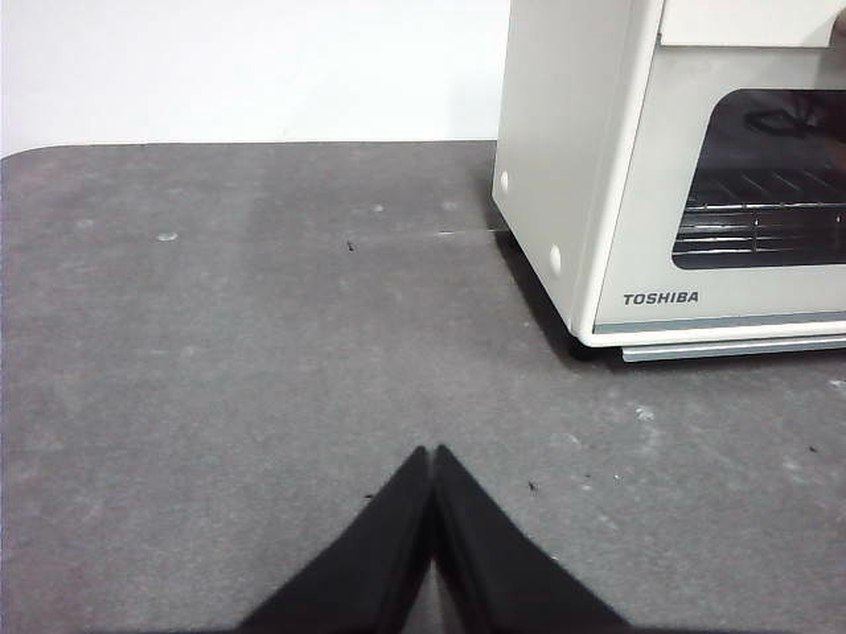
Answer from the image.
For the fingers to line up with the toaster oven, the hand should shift 10.6 centimetres right.
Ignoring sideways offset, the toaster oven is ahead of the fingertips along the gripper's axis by 17.2 centimetres.
